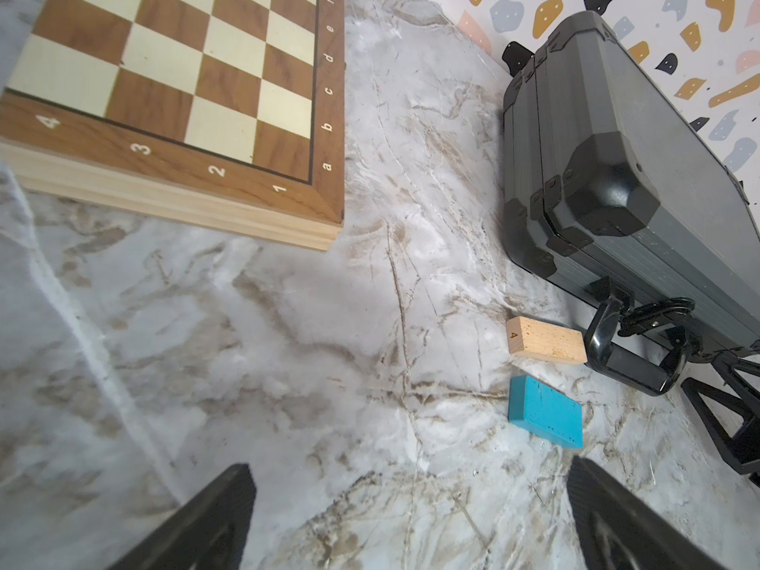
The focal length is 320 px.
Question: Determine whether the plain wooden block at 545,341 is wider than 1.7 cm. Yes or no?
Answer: yes

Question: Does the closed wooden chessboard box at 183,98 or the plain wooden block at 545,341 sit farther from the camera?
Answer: the plain wooden block

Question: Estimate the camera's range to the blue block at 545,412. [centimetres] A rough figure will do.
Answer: 22 cm

